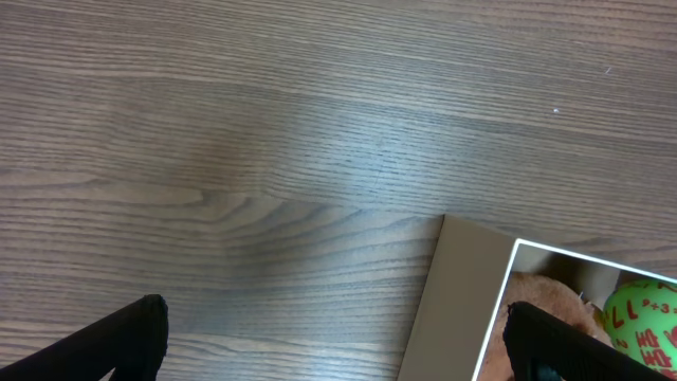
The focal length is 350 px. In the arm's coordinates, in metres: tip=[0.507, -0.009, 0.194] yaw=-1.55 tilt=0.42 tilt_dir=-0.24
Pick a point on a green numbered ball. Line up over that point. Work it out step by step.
Green numbered ball: pixel (640, 308)
Going straight down, the gripper lands at: (311, 218)
Error right in the picture ≈ 0.214 m
Error up in the picture ≈ -0.048 m
Picture right, in the arm's axes = (cos(yaw), sin(yaw)) = (cos(-1.55), sin(-1.55)) = (0.021, -1.000)
Picture up, in the arm's axes = (-sin(yaw), cos(yaw)) = (1.000, 0.021)
Move = error right × picture right + error up × picture up = 0.214 × (0.021, -1.000) + (-0.048) × (1.000, 0.021) = (-0.044, -0.215) m
New position = tip + move = (0.507, -0.009) + (-0.044, -0.215) = (0.463, -0.224) m
Length of the move = √((-0.044)² + (-0.215)²) = 0.219 m
Lined up already (within 0.02 m)? 0.219 ≥ 0.02, so no
